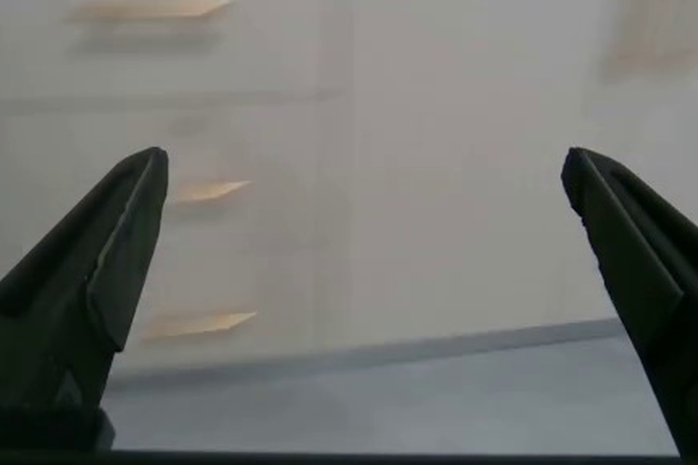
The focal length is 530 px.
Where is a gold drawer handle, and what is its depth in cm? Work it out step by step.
Location: (194, 7)
Opposite edges: (70, 14), (224, 6)
Apparent span = √((224 − 70)² + (14 − 6)²) = 154 px
Real span ≈ 15.7 cm
Depth = focal length × real span / apparent span = 530 × 15.7 / 154 = 54.0 cm
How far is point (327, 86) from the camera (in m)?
0.615
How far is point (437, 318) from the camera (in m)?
0.847
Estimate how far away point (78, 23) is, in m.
0.540
